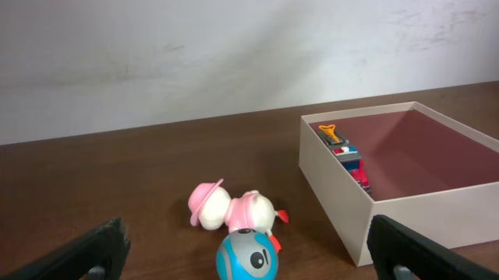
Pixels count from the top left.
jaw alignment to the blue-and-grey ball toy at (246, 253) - Left: 0.3 centimetres; down: 11.3 centimetres
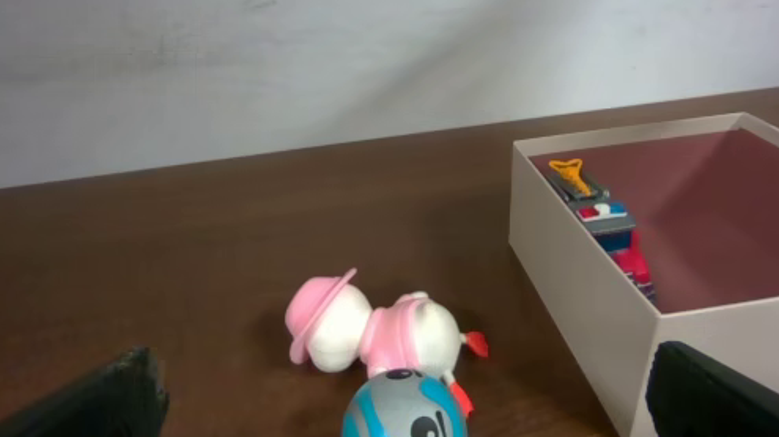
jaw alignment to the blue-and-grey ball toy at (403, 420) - Left: 0.3 centimetres; down: 11.3 centimetres
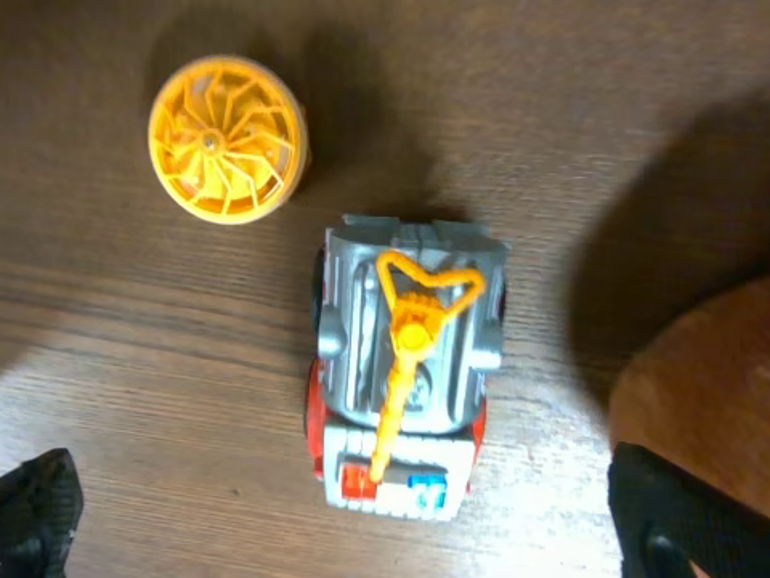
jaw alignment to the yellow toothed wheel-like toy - Left: 3.3 centimetres; up: 5.2 centimetres
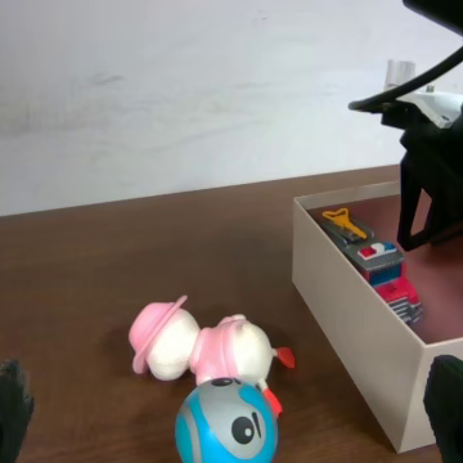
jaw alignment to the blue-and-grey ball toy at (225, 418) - Left: 0.3 centimetres; down: 11.3 centimetres
